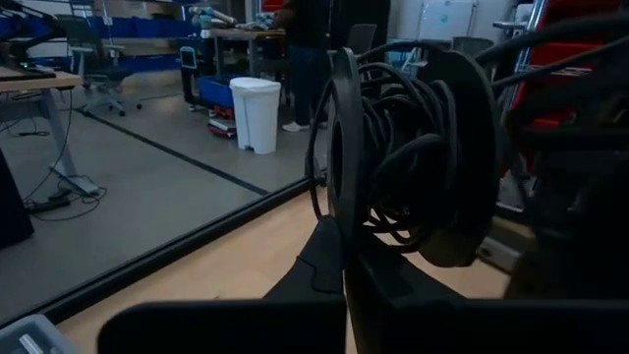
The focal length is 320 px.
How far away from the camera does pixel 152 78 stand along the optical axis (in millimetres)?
5177

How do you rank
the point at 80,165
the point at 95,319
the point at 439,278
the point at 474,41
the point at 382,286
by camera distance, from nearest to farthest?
the point at 382,286, the point at 95,319, the point at 439,278, the point at 80,165, the point at 474,41

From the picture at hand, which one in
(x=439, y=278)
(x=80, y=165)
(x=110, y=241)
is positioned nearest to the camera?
(x=439, y=278)

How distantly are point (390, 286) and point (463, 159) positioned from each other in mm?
52

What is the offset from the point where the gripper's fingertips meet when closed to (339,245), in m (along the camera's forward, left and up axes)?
(-0.026, 0.004, 0.002)

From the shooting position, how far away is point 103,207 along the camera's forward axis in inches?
78.34

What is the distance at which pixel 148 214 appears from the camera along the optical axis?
76.42 inches

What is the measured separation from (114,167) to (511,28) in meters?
2.884

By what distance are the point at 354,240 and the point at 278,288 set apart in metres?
0.031

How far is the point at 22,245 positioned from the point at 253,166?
150.5 centimetres

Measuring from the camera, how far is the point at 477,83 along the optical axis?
0.303 ft

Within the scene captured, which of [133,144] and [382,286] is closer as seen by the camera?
[382,286]

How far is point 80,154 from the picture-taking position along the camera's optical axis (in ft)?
9.004

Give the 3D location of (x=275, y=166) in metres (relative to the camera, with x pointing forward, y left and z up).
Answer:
(2.687, 0.345, 0.110)

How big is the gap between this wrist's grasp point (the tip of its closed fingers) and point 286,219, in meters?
0.402

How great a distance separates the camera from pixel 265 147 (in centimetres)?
294.4

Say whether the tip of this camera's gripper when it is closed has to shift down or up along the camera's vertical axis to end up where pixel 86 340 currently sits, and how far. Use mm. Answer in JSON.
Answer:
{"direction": "down", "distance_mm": 134}

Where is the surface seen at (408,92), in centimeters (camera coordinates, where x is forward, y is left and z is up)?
(10.4, -3.0, 2.8)

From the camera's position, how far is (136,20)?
185.19 inches

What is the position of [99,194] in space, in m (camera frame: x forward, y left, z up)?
(2.142, 1.473, -0.098)

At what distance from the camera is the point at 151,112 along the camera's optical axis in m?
4.094

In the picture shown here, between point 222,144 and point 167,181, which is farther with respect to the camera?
point 222,144

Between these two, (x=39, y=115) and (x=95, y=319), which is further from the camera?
(x=39, y=115)

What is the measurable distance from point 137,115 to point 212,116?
1.115 metres

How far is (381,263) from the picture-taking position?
7.4cm

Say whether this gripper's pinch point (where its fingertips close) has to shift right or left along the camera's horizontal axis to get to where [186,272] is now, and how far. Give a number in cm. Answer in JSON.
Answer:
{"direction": "left", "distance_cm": 17.0}

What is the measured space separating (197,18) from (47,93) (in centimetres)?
215.6
